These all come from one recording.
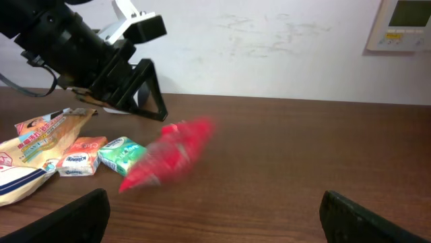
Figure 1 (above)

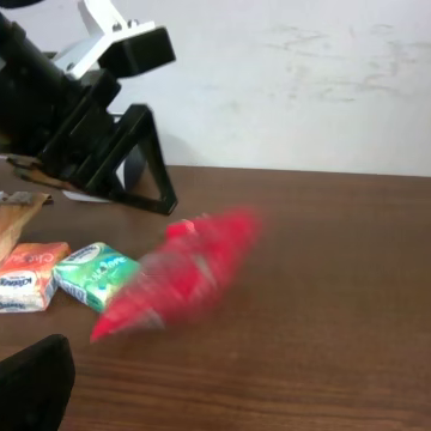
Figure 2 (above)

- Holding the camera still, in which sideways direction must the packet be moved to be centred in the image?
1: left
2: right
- 2: right
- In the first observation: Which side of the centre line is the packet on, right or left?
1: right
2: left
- 2: left
